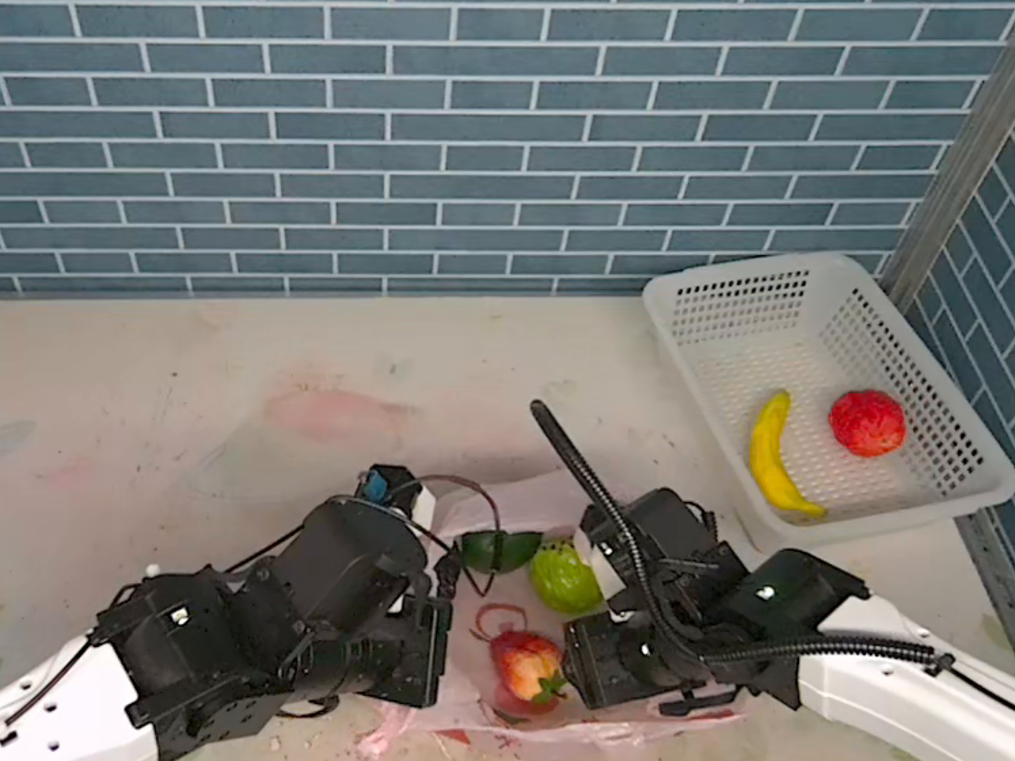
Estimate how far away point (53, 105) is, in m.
1.067
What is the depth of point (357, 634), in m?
0.549
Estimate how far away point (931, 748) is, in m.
0.517
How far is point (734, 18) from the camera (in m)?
0.995
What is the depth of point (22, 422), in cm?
112.0
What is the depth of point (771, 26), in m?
1.001
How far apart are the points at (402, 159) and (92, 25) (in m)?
0.351
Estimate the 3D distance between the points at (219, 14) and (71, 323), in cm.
44.3
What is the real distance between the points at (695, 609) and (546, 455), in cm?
13.5
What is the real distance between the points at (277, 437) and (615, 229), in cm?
47.9
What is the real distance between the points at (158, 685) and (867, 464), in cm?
87.6
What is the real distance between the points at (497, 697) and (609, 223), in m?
0.584
